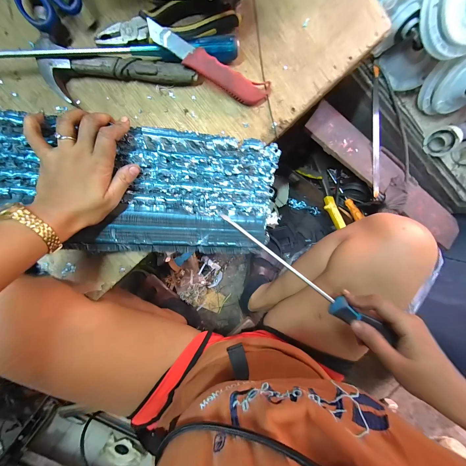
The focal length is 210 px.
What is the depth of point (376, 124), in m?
0.439
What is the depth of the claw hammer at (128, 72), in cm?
28.2
